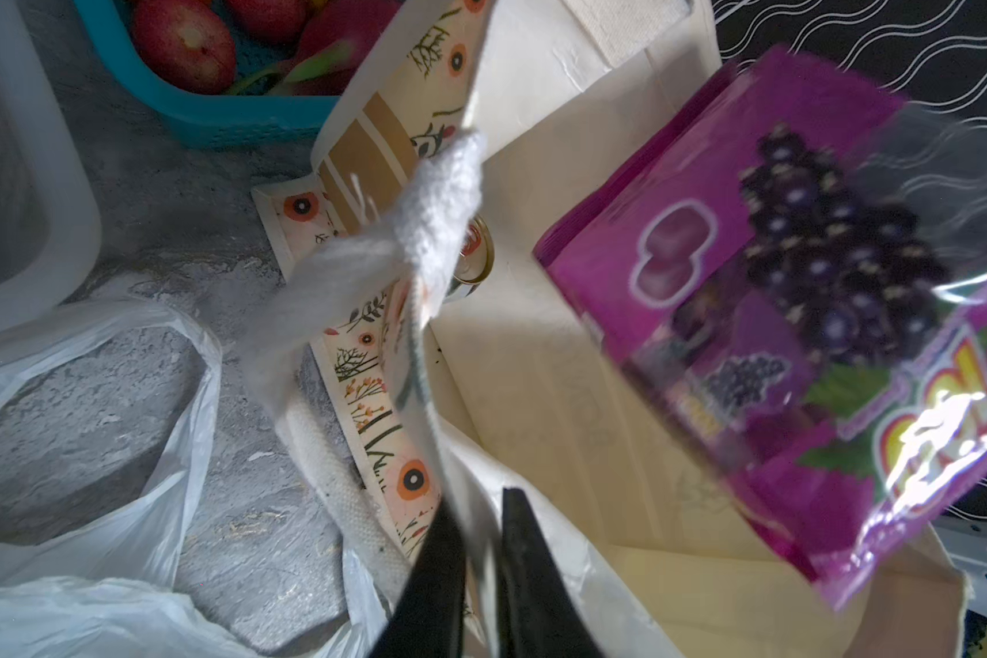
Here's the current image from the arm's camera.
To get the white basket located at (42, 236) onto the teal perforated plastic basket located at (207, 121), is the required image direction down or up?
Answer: up
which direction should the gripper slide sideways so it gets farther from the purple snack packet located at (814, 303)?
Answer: left
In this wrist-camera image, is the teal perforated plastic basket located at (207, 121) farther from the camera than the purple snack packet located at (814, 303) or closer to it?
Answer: farther
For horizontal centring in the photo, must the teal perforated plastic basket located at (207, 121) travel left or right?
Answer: right
